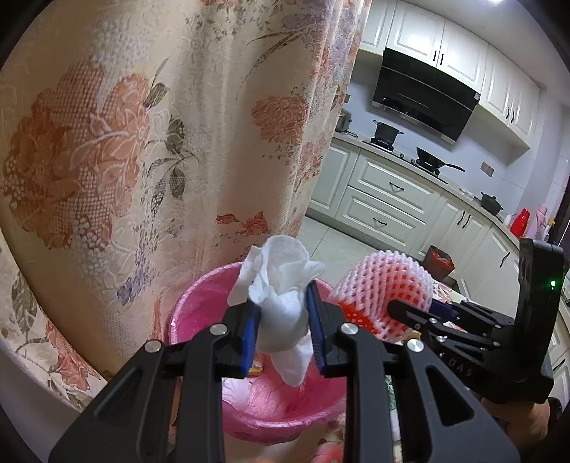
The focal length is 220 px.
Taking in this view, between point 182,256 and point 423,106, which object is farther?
point 423,106

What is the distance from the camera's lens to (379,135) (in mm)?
1601

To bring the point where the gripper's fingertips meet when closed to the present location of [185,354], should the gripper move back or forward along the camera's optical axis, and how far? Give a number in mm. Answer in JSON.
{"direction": "back", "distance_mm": 64}

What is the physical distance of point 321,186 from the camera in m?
1.783

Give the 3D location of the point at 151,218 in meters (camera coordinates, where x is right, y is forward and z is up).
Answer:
(-0.109, 0.158, 0.013)

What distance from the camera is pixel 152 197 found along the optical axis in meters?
0.152

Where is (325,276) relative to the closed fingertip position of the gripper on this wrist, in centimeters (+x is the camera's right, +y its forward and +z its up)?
(26.9, 124.8, -23.6)

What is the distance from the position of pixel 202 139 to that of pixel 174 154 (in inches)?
1.36

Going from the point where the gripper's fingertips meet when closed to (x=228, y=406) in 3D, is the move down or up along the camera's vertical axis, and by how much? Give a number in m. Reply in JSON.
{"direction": "down", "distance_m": 0.122}

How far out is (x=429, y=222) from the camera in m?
1.501

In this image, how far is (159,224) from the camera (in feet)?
0.580

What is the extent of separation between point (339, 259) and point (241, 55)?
1.530 meters

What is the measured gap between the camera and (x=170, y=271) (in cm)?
21.9

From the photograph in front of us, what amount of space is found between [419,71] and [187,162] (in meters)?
2.062

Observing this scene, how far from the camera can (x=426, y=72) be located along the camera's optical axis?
45.73 inches

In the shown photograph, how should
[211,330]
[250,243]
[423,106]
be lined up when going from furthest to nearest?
[423,106], [250,243], [211,330]

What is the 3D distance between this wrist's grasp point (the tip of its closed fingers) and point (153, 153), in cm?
13.2

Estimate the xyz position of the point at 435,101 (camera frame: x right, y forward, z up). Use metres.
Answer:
(1.330, 1.311, 1.164)

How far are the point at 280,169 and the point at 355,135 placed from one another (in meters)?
1.826

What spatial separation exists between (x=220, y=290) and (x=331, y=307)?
0.247m

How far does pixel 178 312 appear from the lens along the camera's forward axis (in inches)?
8.62

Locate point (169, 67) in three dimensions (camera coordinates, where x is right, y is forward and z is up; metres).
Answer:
(-0.076, 0.100, 0.112)

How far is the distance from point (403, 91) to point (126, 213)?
7.068 ft

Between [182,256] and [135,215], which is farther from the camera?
[182,256]

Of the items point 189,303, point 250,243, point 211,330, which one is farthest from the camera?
point 250,243

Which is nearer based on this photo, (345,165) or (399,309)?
(399,309)

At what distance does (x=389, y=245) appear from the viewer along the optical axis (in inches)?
68.08
